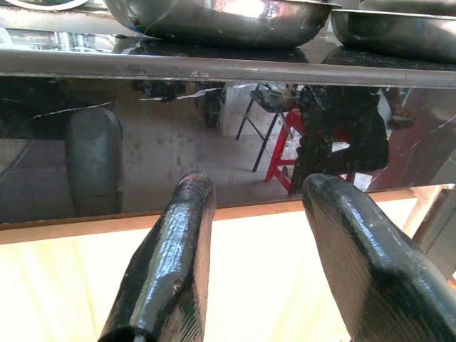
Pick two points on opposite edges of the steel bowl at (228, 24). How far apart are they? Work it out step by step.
True span ≈ 14.7 cm
Edge pixels: (122, 24), (324, 24)
Span in the image = 324 − 122 = 202 px
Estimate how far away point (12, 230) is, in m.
0.194
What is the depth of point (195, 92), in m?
0.167
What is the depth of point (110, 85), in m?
0.152
